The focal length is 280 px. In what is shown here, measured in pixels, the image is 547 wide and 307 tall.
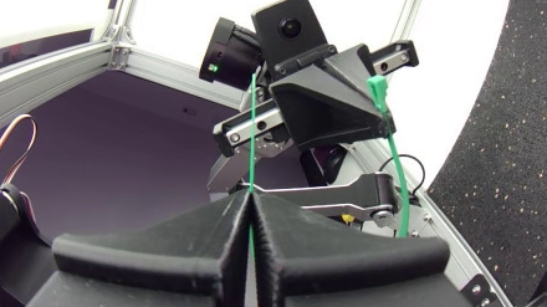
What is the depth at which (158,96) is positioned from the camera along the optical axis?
2.739 meters

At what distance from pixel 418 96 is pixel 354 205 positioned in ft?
1.206

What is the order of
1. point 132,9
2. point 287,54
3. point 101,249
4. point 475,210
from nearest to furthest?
1. point 101,249
2. point 287,54
3. point 475,210
4. point 132,9

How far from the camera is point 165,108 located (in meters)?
2.809

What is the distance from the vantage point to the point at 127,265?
0.037 meters

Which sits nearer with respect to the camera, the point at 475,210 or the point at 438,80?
the point at 475,210

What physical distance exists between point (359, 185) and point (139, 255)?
0.442 m

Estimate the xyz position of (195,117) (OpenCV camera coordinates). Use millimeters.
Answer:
(-817, -373, 2883)

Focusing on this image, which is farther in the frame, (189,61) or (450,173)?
(189,61)

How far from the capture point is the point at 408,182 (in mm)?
541

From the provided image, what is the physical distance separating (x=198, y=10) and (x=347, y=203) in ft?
1.959

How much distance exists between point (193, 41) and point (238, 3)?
0.526 feet

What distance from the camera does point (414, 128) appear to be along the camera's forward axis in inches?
24.19

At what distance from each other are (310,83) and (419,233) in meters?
0.441

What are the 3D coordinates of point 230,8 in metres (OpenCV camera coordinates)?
(-0.110, -0.380, 0.666)

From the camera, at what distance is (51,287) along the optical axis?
0.101 feet

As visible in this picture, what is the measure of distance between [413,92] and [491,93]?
261 mm

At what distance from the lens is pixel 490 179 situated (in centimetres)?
36.5

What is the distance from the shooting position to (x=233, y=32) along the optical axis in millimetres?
248

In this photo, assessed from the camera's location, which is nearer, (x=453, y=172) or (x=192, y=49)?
(x=453, y=172)

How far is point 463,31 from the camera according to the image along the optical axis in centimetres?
48.7

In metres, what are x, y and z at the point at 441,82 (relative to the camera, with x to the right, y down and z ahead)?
(0.385, -0.148, 0.545)

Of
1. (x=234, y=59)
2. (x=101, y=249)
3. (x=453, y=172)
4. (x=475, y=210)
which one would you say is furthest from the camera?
(x=453, y=172)
